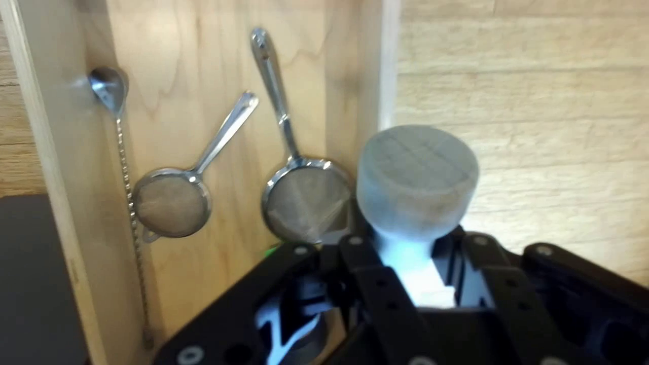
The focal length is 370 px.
Need depth of the spot at pixel (124, 312) from the camera. (Unit: cm)
Answer: It's 38.5 cm away.
Need depth of the spot at pixel (230, 147) from the camera. (Unit: cm)
Answer: It's 37.7 cm away.
Need depth of the spot at pixel (212, 325) from the camera. (Unit: cm)
Answer: It's 8.8 cm away.
Need depth of the spot at pixel (96, 330) from the camera. (Unit: cm)
Answer: It's 33.5 cm away.
